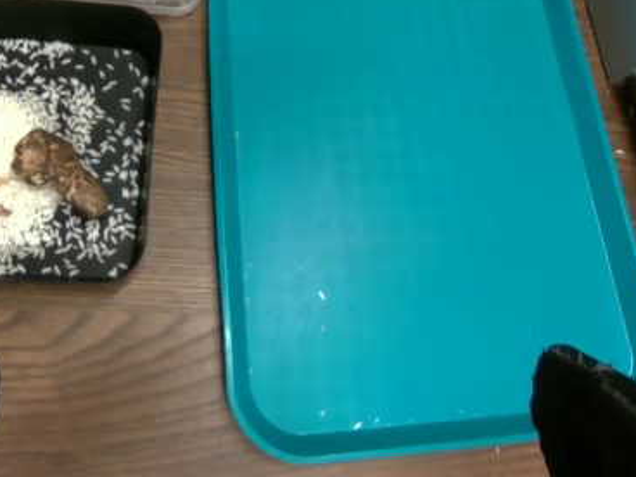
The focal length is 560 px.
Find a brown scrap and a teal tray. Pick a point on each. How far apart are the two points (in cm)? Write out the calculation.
Brown scrap: pixel (45, 156), depth: about 34.6 cm
Teal tray: pixel (429, 246), depth: about 39.4 cm
Gap in the image plane: about 25.8 cm
Depth gap = 39.4 - 34.6 = 4.8 cm
Total distance = sqrt(gap in the image plane^2 + depth gap^2) = sqrt(25.8^2 + 4.8^2) = 26.2 cm
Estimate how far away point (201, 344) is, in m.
0.35
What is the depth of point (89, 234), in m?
0.36
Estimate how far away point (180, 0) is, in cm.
41.8
